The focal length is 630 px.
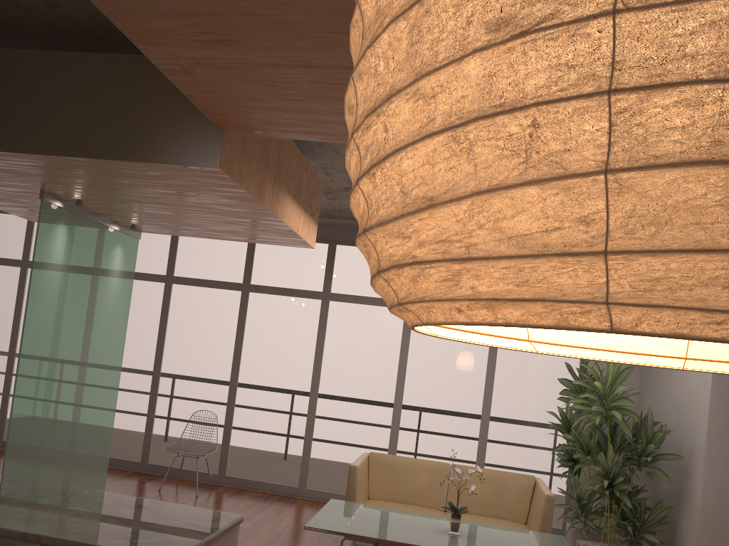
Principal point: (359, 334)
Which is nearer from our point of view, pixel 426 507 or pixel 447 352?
pixel 426 507

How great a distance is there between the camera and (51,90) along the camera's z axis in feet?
11.1

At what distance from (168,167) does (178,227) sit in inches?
72.0

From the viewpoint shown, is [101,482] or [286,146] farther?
[101,482]

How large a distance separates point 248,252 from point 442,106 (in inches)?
304

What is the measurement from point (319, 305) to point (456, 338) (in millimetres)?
7170

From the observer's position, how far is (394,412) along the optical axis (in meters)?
7.39

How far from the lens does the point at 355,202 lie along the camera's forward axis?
36cm

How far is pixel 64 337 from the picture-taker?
15.4 feet

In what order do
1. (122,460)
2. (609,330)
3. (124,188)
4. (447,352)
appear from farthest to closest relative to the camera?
(122,460), (447,352), (124,188), (609,330)

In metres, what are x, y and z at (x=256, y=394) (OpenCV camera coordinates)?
(-1.26, 0.75, 7.67)

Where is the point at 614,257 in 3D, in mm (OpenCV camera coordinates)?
(92, -28, 227)

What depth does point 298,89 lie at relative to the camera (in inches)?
100

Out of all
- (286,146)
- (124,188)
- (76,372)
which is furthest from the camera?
(76,372)

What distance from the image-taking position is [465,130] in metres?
0.25

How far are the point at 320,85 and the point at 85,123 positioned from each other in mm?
1562

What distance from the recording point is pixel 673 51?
205 millimetres

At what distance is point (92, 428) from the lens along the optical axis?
5183 mm

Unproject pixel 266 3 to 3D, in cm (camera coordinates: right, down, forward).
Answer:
(-29, -102, 194)

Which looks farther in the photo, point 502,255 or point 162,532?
point 162,532

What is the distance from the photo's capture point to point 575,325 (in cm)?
26

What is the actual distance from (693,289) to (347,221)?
754cm

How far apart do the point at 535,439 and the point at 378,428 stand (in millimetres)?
1795
